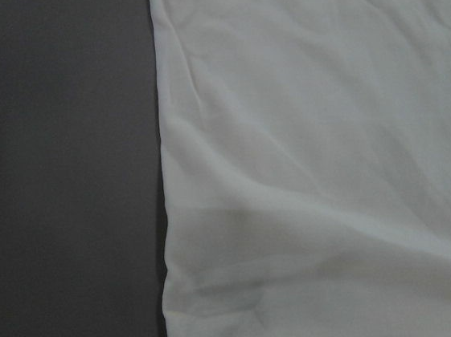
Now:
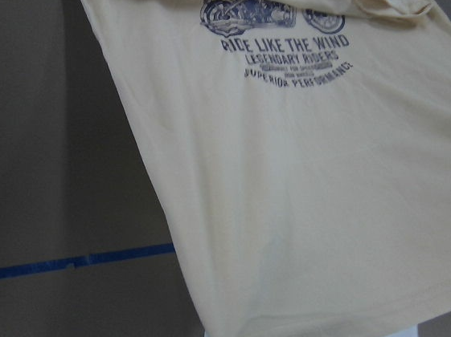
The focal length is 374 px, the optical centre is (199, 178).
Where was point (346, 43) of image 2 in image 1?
out of view
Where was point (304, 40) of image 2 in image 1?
out of view
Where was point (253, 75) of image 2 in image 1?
out of view
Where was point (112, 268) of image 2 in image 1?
out of view
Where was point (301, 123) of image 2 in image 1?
out of view
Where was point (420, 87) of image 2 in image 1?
out of view
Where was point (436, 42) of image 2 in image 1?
out of view
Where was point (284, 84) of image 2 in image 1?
out of view
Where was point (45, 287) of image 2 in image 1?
out of view
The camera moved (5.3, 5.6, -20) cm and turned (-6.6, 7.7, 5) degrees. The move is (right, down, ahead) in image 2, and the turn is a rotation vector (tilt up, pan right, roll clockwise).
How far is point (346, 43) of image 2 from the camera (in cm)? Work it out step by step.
Match in image 1: out of view, so can't triangulate
Depth by eye ≈ 41.8 cm
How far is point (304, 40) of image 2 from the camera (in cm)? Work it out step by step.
Match in image 1: out of view, so can't triangulate
Depth by eye ≈ 40.0 cm
